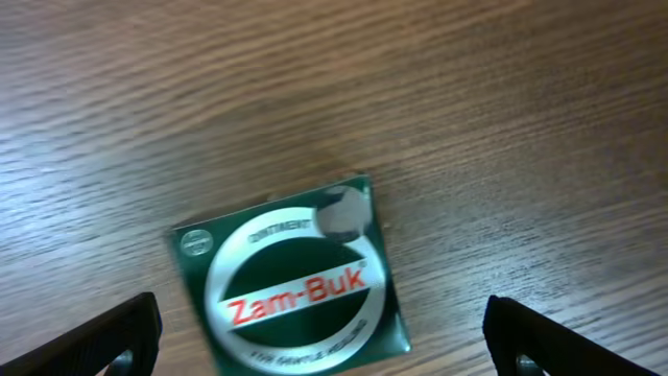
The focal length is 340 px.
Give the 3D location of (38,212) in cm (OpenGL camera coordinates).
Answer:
(-10.8, -1.0, -12.4)

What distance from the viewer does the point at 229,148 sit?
4.94 inches

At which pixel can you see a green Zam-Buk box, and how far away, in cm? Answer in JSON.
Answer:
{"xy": [287, 278], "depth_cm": 10.8}

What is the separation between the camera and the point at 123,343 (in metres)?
0.077

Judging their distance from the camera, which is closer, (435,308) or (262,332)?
(262,332)

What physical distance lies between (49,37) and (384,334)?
0.510 feet

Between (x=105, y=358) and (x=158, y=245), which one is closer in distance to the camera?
(x=105, y=358)

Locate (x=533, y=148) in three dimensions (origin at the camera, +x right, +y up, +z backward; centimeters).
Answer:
(8.0, 1.5, -13.3)

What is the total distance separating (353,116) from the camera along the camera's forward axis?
0.417 feet

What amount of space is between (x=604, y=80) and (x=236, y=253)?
0.153m

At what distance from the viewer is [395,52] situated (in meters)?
0.126

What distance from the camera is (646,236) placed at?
0.140 metres

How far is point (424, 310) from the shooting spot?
137mm

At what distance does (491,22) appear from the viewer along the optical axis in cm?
12.7

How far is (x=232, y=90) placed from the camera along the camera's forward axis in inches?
4.85

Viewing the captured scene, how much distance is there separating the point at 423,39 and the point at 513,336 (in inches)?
4.02

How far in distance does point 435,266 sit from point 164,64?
0.128 meters
